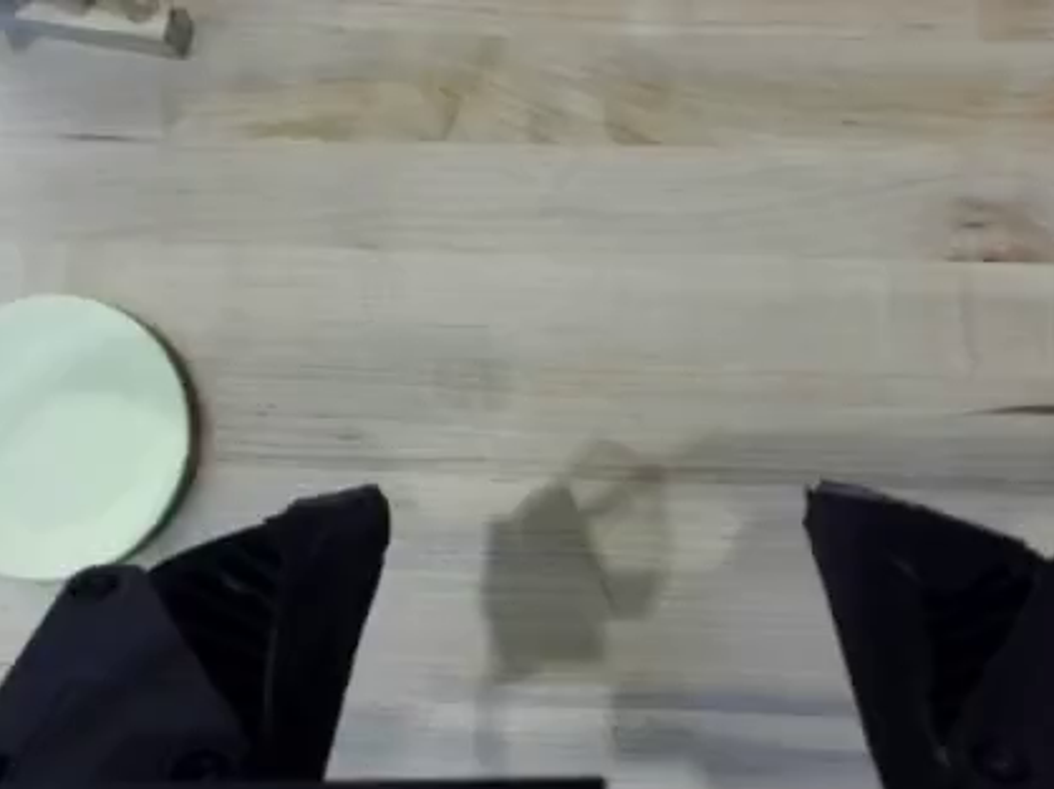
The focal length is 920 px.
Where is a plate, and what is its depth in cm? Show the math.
Location: (51, 434)
Opposite edges: (51, 296), (51, 581)
Size in the image = 581 - 296 = 285 px
Actual size ≈ 11.7 cm
Distance from the camera = focal length · actual size / size in the image = 920 · 11.7 / 285 = 37.8 cm
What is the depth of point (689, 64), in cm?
37.8
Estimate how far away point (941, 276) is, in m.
0.37
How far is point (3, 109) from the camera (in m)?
0.39
